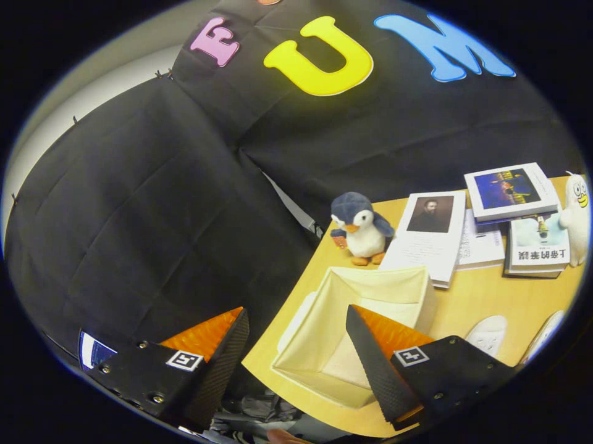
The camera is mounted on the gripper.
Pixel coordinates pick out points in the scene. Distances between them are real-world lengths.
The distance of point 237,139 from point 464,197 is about 0.97 m.
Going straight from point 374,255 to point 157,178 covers 0.94 m.
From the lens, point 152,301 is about 0.66 m away.
